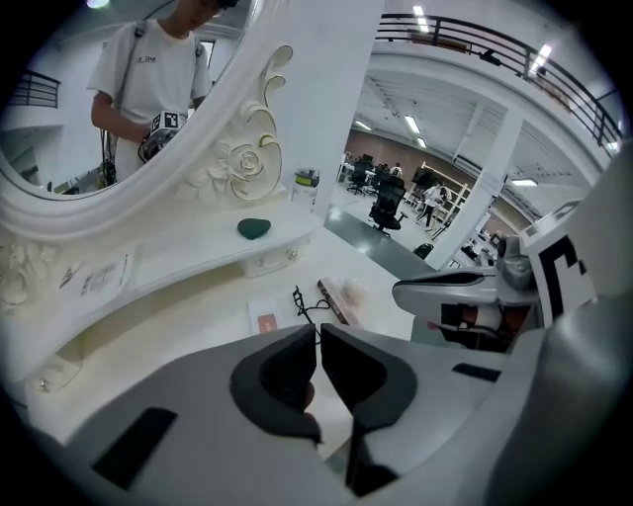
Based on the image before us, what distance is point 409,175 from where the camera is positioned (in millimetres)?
4007

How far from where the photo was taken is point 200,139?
0.154m

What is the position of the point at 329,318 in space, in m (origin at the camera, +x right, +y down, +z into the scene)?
(0.023, 0.119, 0.253)

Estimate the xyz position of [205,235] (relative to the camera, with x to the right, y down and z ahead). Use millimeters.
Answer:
(-182, -27, 210)

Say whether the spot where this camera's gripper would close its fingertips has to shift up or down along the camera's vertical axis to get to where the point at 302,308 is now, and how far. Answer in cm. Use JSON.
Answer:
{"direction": "down", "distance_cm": 4.3}

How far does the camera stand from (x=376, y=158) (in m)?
4.229

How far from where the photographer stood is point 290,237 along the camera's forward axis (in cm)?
26.0

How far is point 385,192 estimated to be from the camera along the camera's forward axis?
2.476m

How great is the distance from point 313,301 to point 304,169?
31.3 cm

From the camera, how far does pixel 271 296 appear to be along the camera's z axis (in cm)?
26.1

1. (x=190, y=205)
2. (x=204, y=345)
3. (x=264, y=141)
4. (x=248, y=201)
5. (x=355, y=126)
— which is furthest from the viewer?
(x=355, y=126)

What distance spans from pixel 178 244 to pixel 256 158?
0.645ft

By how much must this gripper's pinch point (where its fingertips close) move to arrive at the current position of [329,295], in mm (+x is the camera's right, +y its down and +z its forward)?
(16, 26, 161)

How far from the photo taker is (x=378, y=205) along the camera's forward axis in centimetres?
256.4

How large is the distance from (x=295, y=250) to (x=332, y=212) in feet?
8.460

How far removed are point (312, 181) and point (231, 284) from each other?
295mm

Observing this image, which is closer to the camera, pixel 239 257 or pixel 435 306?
pixel 435 306

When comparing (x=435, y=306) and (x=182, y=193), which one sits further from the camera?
(x=182, y=193)

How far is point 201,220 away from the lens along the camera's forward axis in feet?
0.767

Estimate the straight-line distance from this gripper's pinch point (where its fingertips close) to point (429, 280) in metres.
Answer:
0.124

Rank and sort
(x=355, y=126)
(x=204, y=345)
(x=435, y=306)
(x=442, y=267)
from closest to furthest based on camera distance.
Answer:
(x=435, y=306), (x=204, y=345), (x=442, y=267), (x=355, y=126)

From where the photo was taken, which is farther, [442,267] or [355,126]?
[355,126]

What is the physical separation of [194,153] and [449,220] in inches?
203.79

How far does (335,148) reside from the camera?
0.446 m

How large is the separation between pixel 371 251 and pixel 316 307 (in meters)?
1.887

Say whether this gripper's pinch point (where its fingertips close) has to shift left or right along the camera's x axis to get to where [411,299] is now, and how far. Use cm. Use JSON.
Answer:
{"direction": "right", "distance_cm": 8.6}

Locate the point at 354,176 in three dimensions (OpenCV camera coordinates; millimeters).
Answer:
(1178, -2378, 4302)
